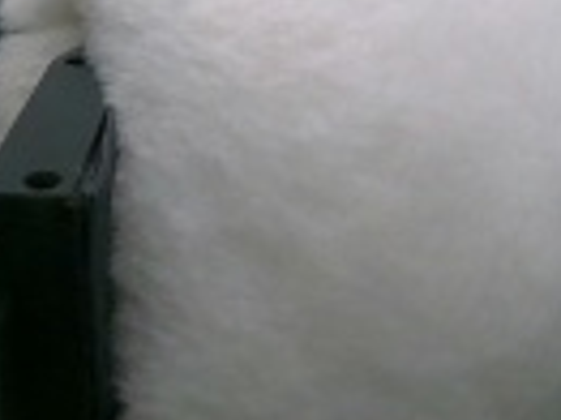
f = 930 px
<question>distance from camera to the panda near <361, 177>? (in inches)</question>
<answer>Looking through the camera, the panda near <361, 177> is about 3.0 inches away.</answer>
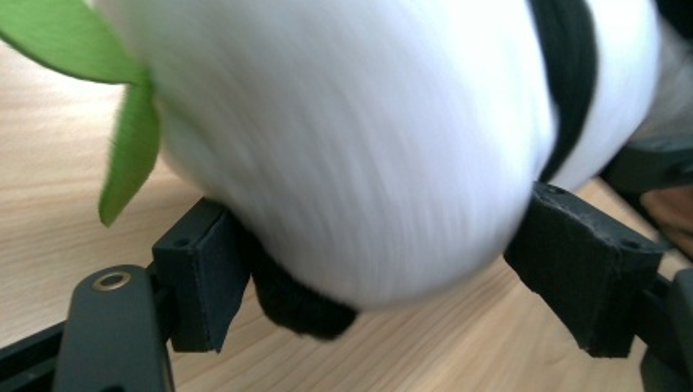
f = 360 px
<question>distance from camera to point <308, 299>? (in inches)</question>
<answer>Looking through the camera, point <308, 299> is about 3.5 inches away.</answer>
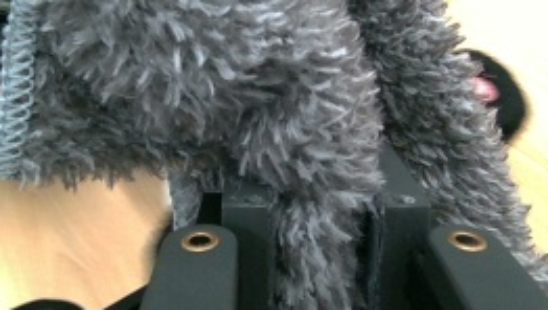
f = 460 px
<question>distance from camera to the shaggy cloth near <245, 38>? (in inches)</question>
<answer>Looking through the camera, the shaggy cloth near <245, 38> is about 3.0 inches away.</answer>
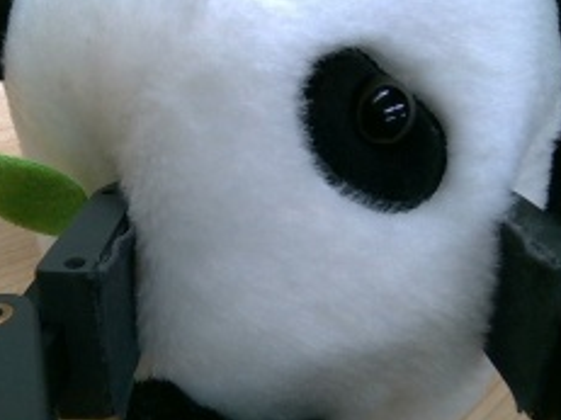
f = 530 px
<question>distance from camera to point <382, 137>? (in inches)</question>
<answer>Looking through the camera, point <382, 137> is about 2.9 inches away.</answer>
